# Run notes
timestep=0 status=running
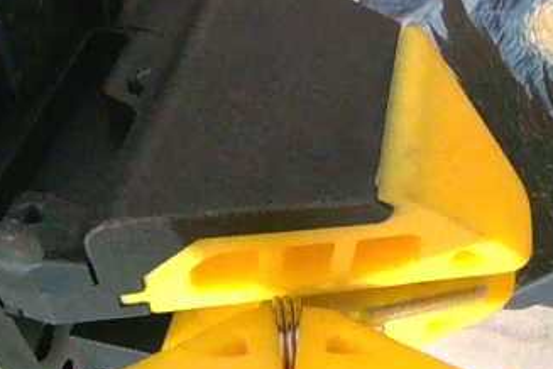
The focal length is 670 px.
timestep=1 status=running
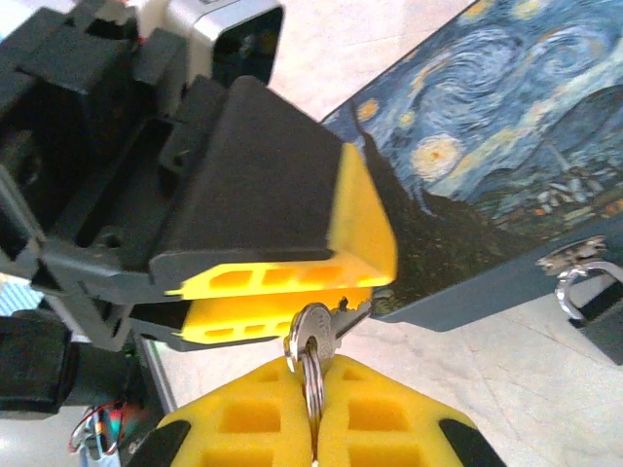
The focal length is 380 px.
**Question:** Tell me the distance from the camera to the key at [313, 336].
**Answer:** 8.4 cm

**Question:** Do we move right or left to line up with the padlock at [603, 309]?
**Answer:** Right

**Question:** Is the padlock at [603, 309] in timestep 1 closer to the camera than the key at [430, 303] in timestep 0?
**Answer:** No

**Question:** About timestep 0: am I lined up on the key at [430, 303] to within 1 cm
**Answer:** No

